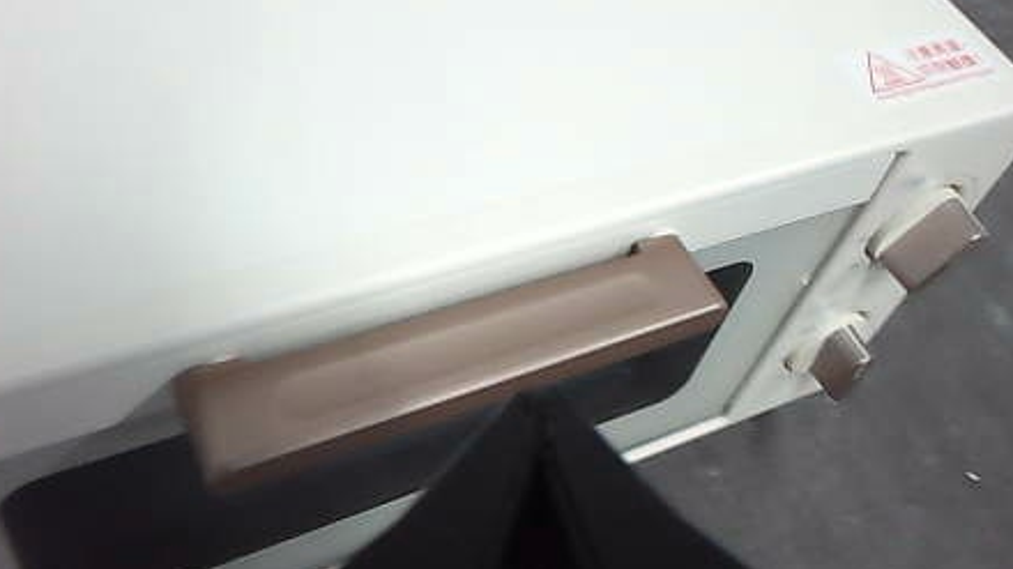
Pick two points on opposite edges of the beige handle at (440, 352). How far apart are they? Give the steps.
Physical span: about 13.4 cm
Opposite edges: (192, 436), (696, 267)
Span in pixels = sqrt((696 - 192)^2 + (436 - 267)^2) = 532 px
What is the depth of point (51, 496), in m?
0.257
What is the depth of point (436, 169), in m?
0.273
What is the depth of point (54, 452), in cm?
24.2
